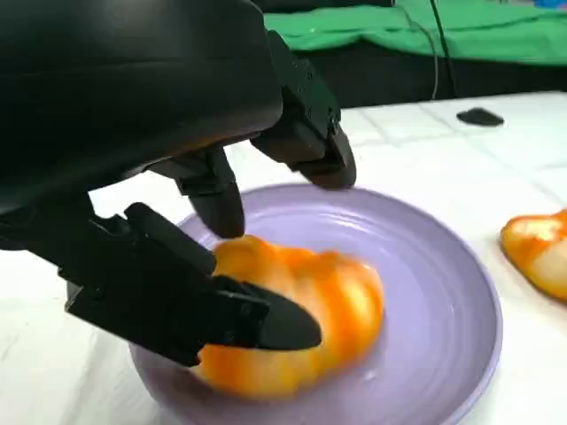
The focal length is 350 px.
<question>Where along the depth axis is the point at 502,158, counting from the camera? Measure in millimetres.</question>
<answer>357 millimetres</answer>
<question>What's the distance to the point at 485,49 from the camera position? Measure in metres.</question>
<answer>0.470 metres</answer>
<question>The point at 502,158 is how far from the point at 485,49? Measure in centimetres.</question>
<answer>20.9 centimetres</answer>
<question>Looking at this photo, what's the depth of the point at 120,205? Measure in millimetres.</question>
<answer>312 millimetres</answer>
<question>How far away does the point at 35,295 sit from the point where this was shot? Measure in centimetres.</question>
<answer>22.7 centimetres</answer>
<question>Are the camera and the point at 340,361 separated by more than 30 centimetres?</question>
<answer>nope</answer>
